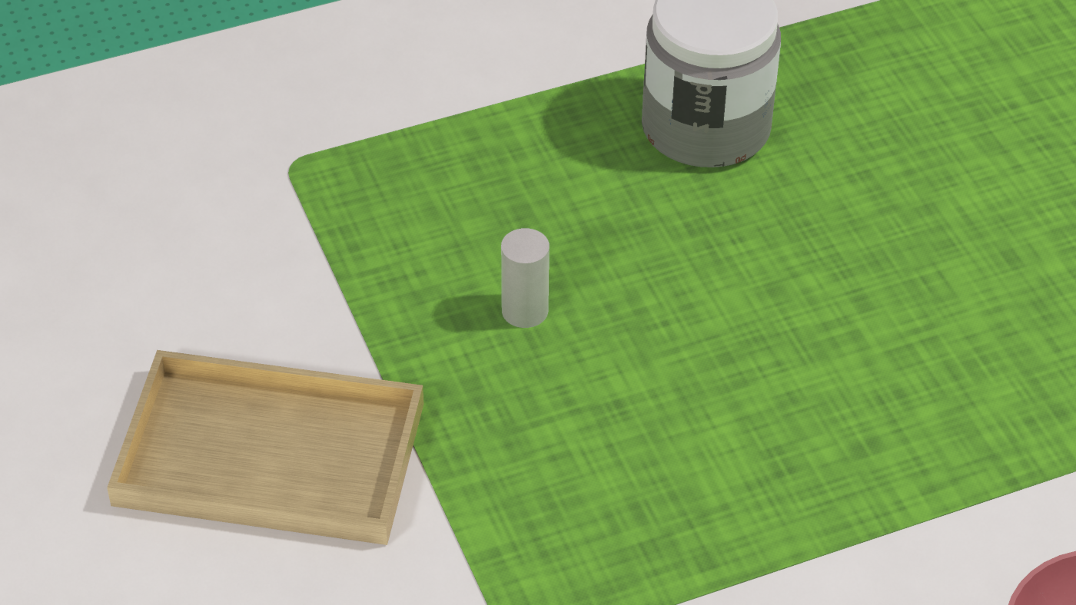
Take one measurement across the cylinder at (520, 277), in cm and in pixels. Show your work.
Actual span ≈ 2.9 cm
Opposite edges: (501, 277), (548, 277)
Span in pixels = 548 - 501 = 47 px
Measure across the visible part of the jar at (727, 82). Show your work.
Actual span ≈ 8.5 cm
Opposite edges: (644, 78), (775, 85)
Span in pixels = sqrt((775 - 644)^2 + (85 - 78)^2) = 131 px
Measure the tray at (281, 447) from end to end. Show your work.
Actual span ≈ 16.6 cm
Opposite edges: (129, 426), (407, 465)
Span in pixels = sqrt((407 - 129)^2 + (465 - 426)^2) = 281 px
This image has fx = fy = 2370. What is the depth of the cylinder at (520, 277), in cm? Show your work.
Distance = focal length * actual span / span in pixels = 2370 * 2.9 / 47 = 146.2 cm
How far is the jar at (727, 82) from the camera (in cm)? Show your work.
Distance = focal length * actual span / span in pixels = 2370 * 8.5 / 131 = 153.8 cm
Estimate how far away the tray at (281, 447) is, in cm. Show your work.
Distance = focal length * actual span / span in pixels = 2370 * 16.6 / 281 = 140.0 cm
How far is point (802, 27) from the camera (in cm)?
165.6
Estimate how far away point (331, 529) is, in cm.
135.4
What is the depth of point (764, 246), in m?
1.52
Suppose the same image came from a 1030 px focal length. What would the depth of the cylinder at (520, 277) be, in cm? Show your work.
Distance = focal length * actual span / span in pixels = 1030 * 2.9 / 47 = 63.6 cm
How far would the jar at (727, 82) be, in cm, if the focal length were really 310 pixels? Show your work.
Distance = focal length * actual span / span in pixels = 310 * 8.5 / 131 = 20.1 cm
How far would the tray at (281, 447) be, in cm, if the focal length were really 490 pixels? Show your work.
Distance = focal length * actual span / span in pixels = 490 * 16.6 / 281 = 28.9 cm
